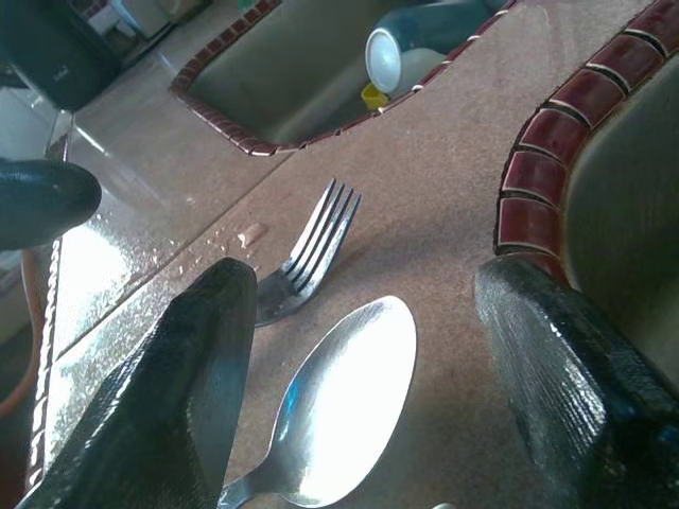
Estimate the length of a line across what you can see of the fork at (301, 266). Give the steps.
Real span ≈ 5.5 cm
Edges: (260, 326), (353, 193)
Apparent span = √((353 - 260)² + (326 - 193)²) = 162 px
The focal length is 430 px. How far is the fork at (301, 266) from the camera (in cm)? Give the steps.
Distance = focal length · real span / apparent span = 430 · 5.5 / 162 = 14.6 cm
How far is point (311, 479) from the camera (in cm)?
9.8
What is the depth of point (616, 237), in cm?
16.6
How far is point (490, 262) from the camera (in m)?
0.102
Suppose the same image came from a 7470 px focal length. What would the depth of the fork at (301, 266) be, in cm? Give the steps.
Distance = focal length · real span / apparent span = 7470 · 5.5 / 162 = 253.6 cm
